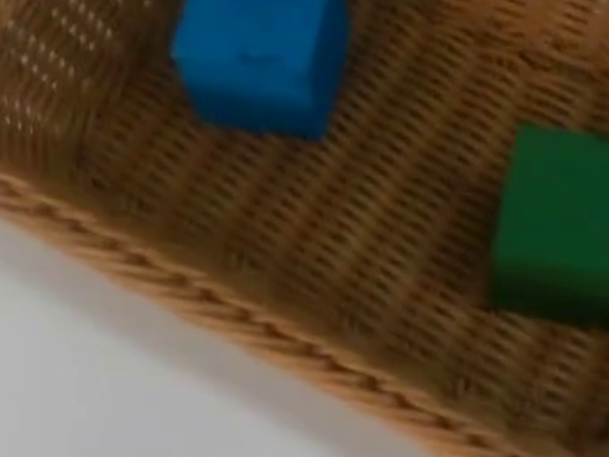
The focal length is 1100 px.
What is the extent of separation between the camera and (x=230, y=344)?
408 millimetres

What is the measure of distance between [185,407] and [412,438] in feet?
0.349

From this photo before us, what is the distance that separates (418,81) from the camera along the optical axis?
0.433m

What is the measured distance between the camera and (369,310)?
0.398m

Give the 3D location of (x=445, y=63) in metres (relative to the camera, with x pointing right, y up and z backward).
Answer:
(0.056, 0.066, -0.436)

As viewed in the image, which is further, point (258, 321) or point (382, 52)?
point (382, 52)

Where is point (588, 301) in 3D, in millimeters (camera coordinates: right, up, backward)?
(94, -24, -361)

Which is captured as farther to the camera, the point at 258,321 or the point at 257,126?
the point at 257,126

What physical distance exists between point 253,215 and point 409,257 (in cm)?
6.2

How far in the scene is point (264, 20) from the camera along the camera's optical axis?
389mm

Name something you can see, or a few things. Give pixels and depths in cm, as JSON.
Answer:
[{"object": "basket", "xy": [20, 146], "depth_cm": 41.3}]

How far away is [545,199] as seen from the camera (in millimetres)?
350

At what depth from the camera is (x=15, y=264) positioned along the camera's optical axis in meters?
0.432

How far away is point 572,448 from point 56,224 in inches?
7.34

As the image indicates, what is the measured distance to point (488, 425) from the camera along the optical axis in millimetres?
353

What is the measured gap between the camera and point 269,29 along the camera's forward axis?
0.387 meters

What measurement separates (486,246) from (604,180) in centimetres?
6.3

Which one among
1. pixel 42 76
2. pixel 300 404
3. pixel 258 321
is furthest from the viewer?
pixel 42 76
